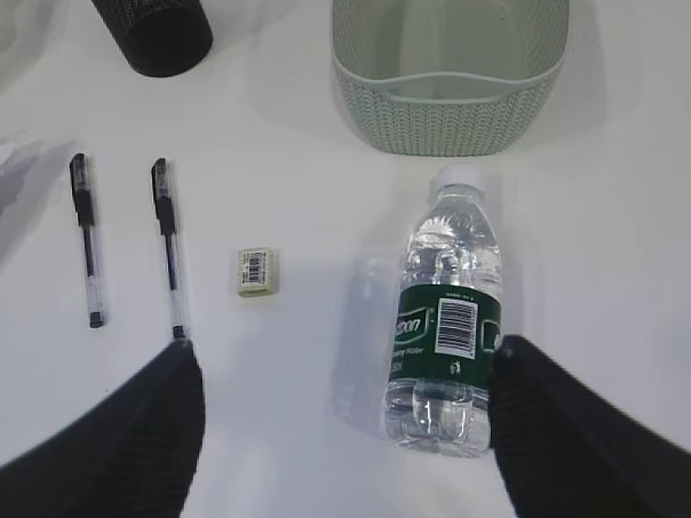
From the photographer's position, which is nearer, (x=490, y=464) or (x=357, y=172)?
(x=490, y=464)

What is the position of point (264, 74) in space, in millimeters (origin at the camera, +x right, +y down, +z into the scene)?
(-69, -158, 476)

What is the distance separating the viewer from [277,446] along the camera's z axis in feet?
1.121

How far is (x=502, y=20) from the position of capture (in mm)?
473

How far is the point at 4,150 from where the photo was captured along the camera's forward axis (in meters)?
0.417

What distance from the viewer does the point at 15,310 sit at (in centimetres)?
40.1

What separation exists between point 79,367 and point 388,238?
0.224 m

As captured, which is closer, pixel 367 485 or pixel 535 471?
pixel 535 471

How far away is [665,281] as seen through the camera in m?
0.360

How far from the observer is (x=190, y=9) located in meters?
0.456

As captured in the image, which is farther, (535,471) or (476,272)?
(476,272)

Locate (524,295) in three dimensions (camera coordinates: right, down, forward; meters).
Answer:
(0.116, 0.024, 0.366)

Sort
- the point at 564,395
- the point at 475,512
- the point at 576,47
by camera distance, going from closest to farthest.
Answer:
the point at 564,395 < the point at 475,512 < the point at 576,47

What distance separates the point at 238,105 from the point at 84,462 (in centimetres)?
42.1

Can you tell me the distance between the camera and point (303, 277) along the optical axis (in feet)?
1.275

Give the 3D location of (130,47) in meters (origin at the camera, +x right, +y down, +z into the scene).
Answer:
(-0.178, -0.175, 0.463)

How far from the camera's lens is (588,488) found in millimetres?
78

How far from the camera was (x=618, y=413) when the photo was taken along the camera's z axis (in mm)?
88

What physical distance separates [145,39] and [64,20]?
5.65 inches

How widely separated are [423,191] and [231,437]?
21.1 centimetres

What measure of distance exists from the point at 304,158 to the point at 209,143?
0.264 feet

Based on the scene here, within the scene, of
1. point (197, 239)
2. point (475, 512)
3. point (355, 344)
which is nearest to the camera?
point (475, 512)

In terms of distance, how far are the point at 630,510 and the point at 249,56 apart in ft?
1.585
